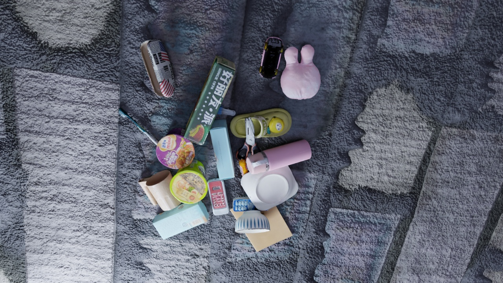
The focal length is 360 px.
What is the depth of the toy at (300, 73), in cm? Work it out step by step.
Edge pixels: (305, 44), (305, 99)
Real size across the line of sight ≈ 15.9 cm
Size in pixels = 99 - 44 = 55 px
Distance = focal length × real size / size in pixels = 360 × 15.9 / 55 = 104.1 cm
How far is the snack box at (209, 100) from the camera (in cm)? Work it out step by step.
Edge pixels: (227, 59), (192, 142)
Real size across the line of sight ≈ 25.7 cm
Size in pixels = √((227 - 192)² + (142 - 59)²) = 90 px
Distance = focal length × real size / size in pixels = 360 × 25.7 / 90 = 102.8 cm
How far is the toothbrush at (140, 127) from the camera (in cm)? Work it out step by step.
Edge pixels: (118, 109), (157, 142)
Real size across the line of sight ≈ 15.7 cm
Size in pixels = √((157 - 118)² + (142 - 109)²) = 51 px
Distance = focal length × real size / size in pixels = 360 × 15.7 / 51 = 110.8 cm
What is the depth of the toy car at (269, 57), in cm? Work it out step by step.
Edge pixels: (276, 37), (267, 78)
Real size across the line of sight ≈ 12.3 cm
Size in pixels = √((276 - 267)² + (78 - 37)²) = 42 px
Distance = focal length × real size / size in pixels = 360 × 12.3 / 42 = 105.4 cm
